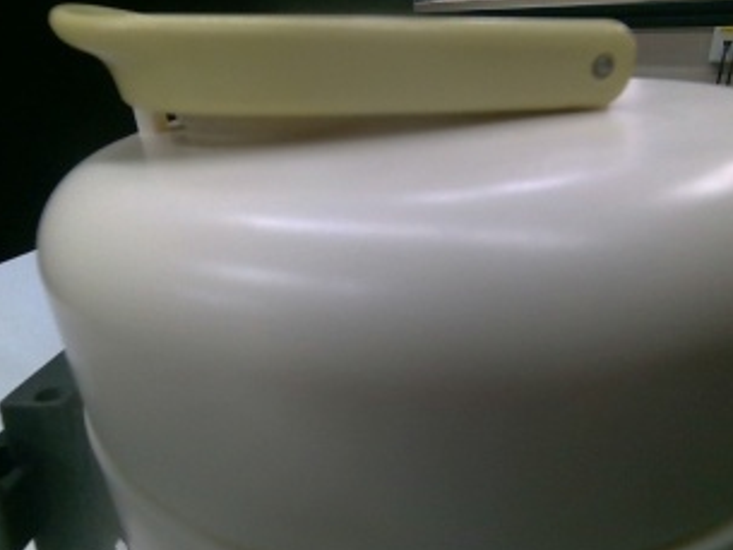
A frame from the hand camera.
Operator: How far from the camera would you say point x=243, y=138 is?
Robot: 6.3 cm.
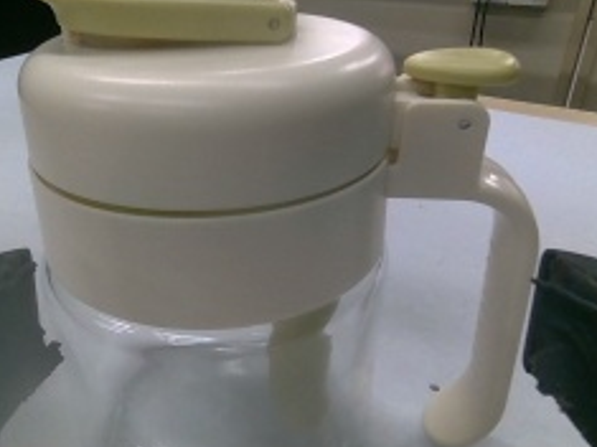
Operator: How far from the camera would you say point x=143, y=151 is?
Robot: 8.7 cm.
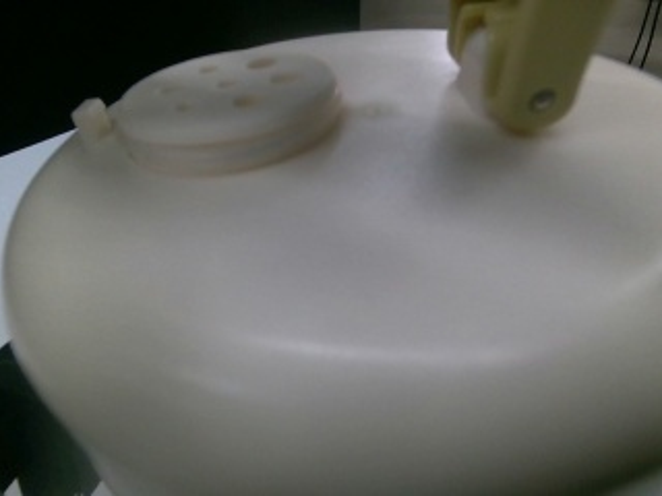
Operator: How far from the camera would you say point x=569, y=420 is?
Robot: 3.5 cm.
